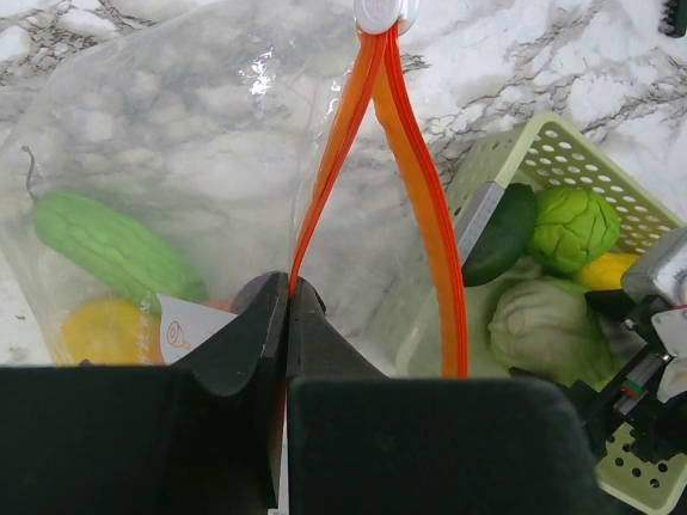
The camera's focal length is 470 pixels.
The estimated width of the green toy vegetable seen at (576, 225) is 61 millimetres.
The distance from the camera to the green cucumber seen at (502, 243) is 344 millimetres.
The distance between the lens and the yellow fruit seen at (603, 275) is 389 millimetres.
